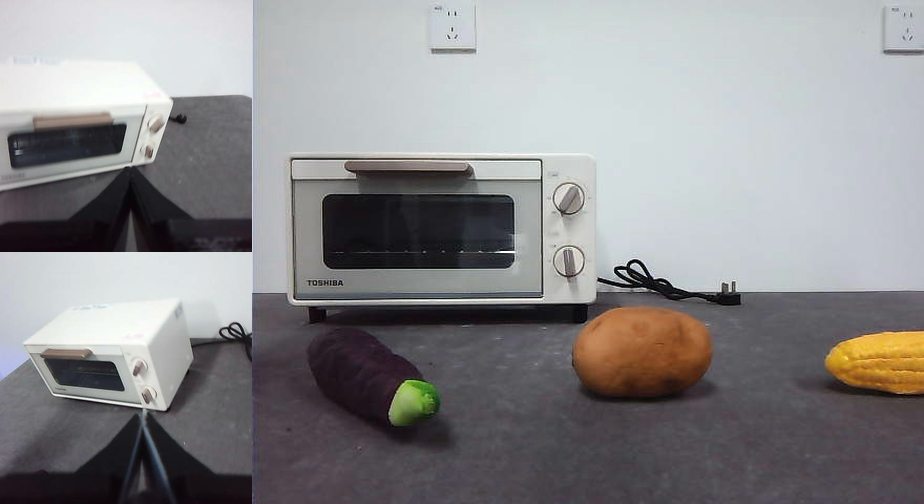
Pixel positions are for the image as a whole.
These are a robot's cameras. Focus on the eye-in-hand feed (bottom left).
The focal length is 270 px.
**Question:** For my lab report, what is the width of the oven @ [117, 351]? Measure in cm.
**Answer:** It measures about 26.6 centimeters.

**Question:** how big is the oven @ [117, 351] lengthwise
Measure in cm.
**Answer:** Best guess, 41.7 centimeters.

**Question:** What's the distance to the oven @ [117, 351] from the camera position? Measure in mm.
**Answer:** Approximately 565 millimeters.

